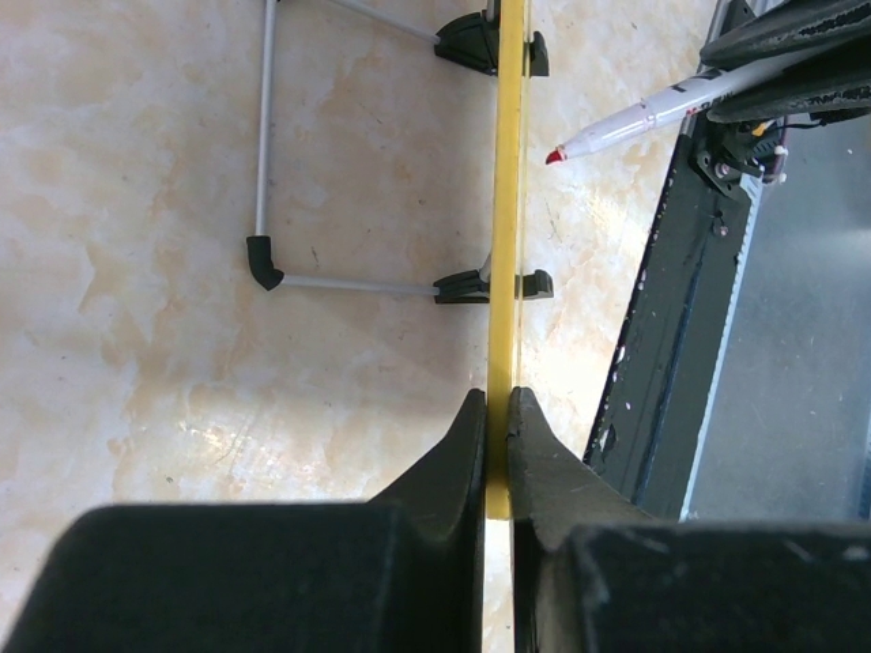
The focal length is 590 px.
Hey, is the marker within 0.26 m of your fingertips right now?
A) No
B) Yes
B
